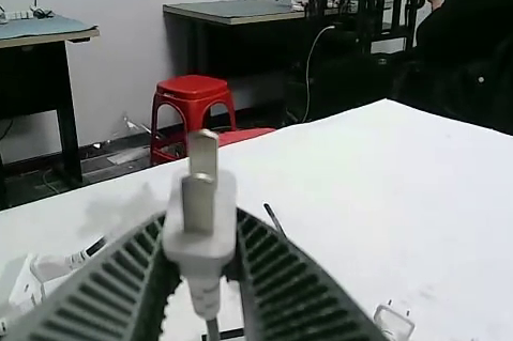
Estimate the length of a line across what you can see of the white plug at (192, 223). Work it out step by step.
Real size ≈ 1.6 cm
Opposite edges: (165, 222), (236, 227)
Apparent size = √((236 - 165)² + (227 - 222)²) = 71 px
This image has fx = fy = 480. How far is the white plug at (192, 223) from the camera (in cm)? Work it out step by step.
Distance = focal length · real size / apparent size = 480 · 1.6 / 71 = 10.8 cm
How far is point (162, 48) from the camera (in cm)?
247.2
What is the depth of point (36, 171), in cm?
212.5
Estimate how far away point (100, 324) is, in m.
0.08
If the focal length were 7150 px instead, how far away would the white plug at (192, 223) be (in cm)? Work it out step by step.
Distance = focal length · real size / apparent size = 7150 · 1.6 / 71 = 161.1 cm
